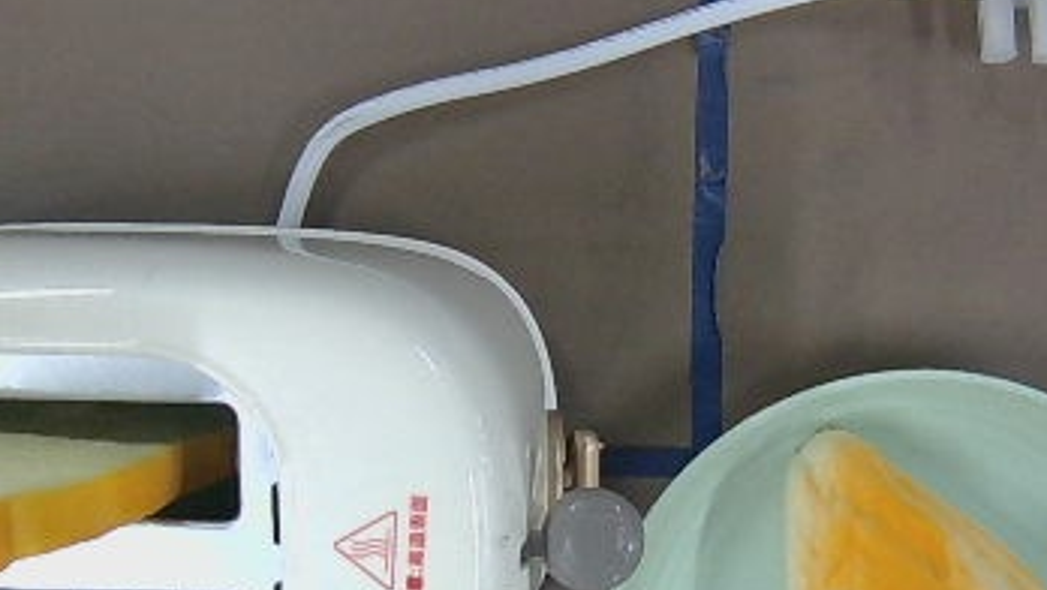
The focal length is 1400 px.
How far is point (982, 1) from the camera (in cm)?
40.7
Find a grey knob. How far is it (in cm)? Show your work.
Location: (591, 528)
Opposite edges: (546, 540), (642, 540)
Apparent span = 642 - 546 = 96 px
Physical span ≈ 2.2 cm
Distance from the camera = focal length · physical span / apparent span = 1400 · 2.2 / 96 = 32.1 cm
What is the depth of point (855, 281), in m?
0.44
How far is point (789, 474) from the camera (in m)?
0.43
